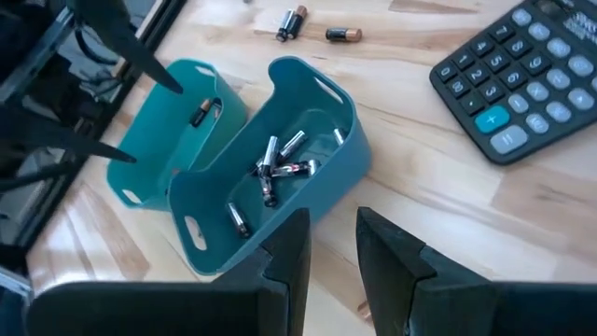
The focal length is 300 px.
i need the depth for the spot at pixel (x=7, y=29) 6.7 in
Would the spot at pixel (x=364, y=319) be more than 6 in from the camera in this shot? yep
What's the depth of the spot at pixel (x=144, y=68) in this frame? 8.2 in
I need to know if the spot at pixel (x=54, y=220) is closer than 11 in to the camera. nope
